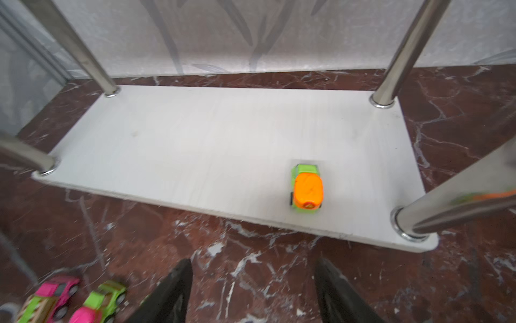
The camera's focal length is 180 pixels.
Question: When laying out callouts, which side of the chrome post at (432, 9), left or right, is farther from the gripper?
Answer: right

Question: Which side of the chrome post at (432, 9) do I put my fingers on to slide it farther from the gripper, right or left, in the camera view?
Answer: left

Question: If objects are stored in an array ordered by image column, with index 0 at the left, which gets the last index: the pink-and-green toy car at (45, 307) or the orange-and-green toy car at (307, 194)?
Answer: the orange-and-green toy car

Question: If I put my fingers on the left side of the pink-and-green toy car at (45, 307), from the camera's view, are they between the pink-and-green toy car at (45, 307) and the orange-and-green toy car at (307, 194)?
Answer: no

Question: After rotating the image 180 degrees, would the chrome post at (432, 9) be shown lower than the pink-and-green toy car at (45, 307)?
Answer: yes

